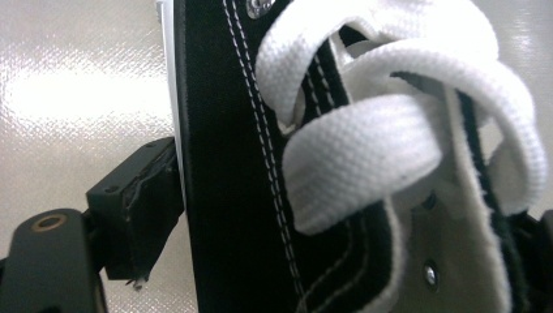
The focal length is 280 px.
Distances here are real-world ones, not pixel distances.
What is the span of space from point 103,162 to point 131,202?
0.247 m

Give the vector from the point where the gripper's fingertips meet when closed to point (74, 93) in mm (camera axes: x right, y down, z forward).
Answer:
(-203, -58, 169)

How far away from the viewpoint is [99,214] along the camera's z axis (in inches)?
2.80

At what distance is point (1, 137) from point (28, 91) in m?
0.049

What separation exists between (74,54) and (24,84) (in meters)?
0.055

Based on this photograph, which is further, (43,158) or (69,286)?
(43,158)

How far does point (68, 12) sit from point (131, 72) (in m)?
0.080

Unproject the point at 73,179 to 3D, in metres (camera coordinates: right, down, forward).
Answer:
(-0.199, 0.022, 0.276)

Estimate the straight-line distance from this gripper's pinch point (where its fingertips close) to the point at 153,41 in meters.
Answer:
0.243

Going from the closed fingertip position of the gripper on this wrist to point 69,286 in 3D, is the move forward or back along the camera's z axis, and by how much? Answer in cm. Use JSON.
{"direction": "back", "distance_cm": 5.6}

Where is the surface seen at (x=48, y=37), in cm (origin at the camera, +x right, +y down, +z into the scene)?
(-22.2, -11.6, 27.3)

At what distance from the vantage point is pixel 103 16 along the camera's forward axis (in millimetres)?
276

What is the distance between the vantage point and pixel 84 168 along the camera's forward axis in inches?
10.91

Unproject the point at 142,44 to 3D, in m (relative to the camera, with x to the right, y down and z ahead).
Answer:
(-0.134, -0.112, 0.281)

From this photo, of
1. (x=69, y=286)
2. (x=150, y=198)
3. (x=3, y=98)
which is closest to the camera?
(x=69, y=286)

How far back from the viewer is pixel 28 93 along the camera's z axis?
0.272m

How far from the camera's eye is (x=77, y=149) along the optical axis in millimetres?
276

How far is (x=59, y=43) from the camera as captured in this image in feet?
0.900

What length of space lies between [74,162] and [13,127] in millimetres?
64

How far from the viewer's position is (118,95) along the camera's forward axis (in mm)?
281

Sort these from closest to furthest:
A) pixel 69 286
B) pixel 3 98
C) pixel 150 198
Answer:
1. pixel 69 286
2. pixel 150 198
3. pixel 3 98

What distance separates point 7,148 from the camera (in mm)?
268

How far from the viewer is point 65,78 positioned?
0.275m

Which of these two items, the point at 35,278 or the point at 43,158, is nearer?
the point at 35,278

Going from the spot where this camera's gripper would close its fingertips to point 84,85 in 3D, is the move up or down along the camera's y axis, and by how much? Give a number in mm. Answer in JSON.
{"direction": "up", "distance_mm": 66}

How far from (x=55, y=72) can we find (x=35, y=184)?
0.111 meters
